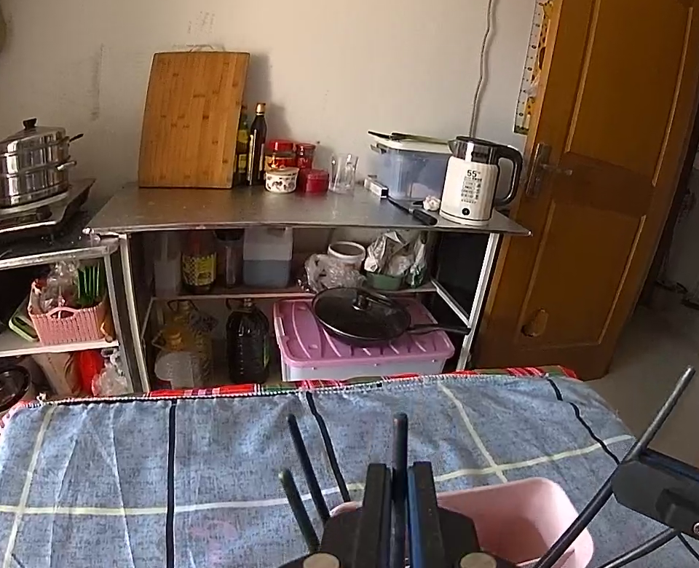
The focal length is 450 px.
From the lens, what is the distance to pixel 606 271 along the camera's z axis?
154.7 cm

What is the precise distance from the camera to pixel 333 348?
128.9cm

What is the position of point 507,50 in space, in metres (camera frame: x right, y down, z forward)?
(0.547, -0.893, 1.434)

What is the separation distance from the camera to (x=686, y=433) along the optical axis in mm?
1525

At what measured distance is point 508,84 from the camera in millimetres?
1500

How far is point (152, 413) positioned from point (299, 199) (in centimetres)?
91.7

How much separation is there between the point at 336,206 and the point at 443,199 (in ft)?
0.97

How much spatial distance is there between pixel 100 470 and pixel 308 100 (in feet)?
4.18

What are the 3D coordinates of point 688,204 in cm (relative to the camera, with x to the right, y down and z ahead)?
(254.4, -73.5, 269.4)

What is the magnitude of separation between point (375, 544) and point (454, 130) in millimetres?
1619

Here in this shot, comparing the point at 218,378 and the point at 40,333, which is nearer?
the point at 40,333

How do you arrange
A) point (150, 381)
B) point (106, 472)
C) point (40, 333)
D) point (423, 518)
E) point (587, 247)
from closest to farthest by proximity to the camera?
1. point (423, 518)
2. point (106, 472)
3. point (40, 333)
4. point (150, 381)
5. point (587, 247)

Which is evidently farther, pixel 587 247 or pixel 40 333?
pixel 587 247

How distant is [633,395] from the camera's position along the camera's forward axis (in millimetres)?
1750

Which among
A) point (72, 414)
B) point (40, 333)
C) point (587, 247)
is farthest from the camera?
point (587, 247)

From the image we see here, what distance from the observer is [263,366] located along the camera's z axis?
60.55 inches

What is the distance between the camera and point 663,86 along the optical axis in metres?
1.23

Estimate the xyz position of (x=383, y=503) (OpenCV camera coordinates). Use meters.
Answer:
(0.007, 0.049, 0.092)

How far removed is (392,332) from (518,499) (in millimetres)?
1044

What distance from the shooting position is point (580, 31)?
1.10 meters

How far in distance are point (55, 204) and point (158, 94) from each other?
474 millimetres

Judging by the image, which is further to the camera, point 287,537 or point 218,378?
point 218,378

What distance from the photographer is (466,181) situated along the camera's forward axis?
1154 mm
